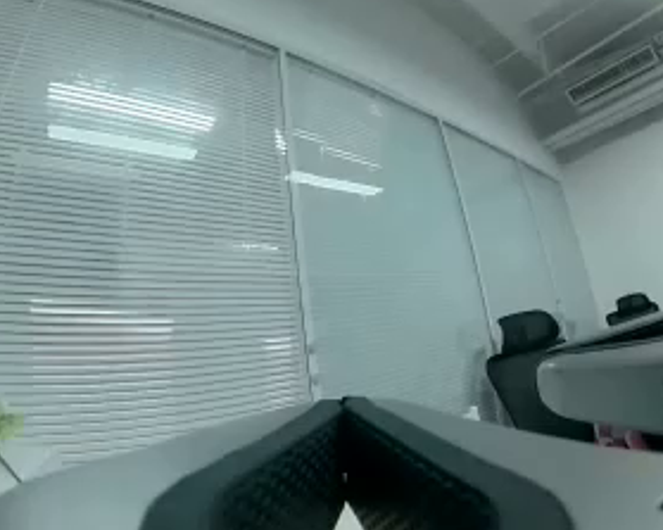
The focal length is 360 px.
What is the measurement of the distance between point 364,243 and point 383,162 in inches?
17.11

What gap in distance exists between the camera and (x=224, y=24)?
115.8 cm

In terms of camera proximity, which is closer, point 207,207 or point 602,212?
point 207,207

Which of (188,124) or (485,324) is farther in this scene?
(485,324)

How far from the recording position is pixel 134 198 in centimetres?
90.1

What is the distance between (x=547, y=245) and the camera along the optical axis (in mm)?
2565

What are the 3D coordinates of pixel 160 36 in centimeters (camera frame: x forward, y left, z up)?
(101.9, 60.1, 77.8)

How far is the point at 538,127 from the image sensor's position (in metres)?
3.235

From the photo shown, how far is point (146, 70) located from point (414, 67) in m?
1.587

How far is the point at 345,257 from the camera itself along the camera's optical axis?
4.237 ft

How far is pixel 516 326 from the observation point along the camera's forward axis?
160.6 cm

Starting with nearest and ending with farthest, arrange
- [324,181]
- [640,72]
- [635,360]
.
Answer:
[635,360] → [324,181] → [640,72]

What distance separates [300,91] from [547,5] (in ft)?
7.788

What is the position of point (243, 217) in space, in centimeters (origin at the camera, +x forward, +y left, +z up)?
(109.7, 27.6, 14.6)

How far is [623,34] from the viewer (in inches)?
87.79

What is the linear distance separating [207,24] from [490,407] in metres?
2.102

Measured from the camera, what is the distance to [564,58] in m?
2.656

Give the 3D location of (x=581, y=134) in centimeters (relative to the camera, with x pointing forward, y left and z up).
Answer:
(300.1, -251.1, 124.7)

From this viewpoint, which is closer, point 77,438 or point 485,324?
point 77,438

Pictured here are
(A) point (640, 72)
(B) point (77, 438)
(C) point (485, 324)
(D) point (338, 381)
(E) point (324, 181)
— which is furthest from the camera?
(A) point (640, 72)

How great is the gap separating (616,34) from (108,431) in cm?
393.8

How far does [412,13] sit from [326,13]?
1.001 metres

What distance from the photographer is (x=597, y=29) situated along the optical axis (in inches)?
89.74
